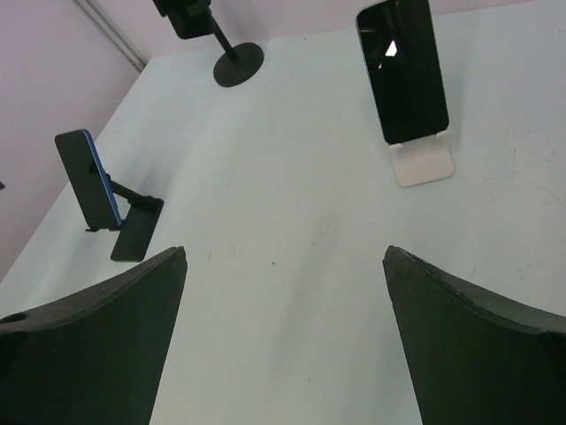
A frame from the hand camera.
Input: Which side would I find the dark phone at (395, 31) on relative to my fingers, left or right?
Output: Right!
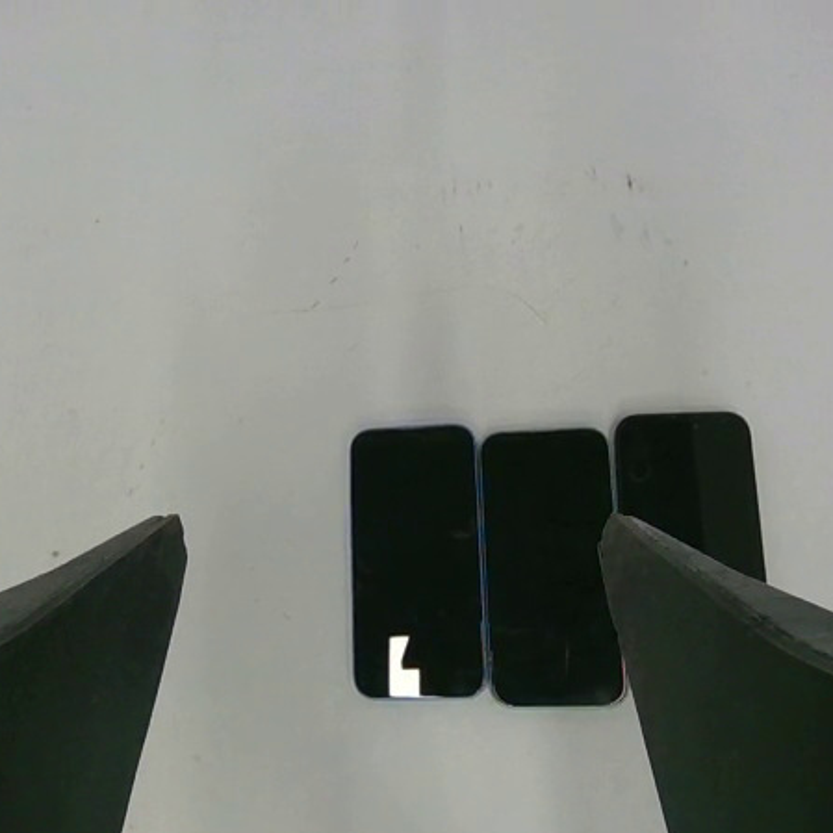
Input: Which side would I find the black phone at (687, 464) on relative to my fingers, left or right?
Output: Right!
